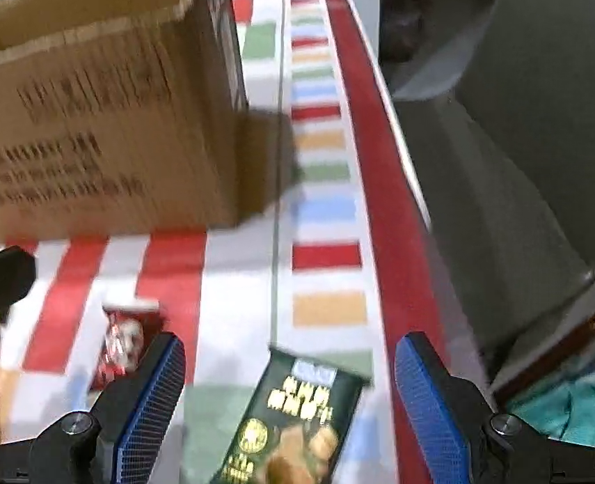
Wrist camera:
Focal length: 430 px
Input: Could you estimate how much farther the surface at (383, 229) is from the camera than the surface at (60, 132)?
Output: Around 6.8 centimeters
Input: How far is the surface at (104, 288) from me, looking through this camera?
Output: Around 25.1 centimeters
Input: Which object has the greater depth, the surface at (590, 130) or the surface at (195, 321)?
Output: The surface at (590, 130)
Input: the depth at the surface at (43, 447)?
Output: Around 6.7 centimeters
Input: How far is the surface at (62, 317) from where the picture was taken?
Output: Around 23.8 centimeters
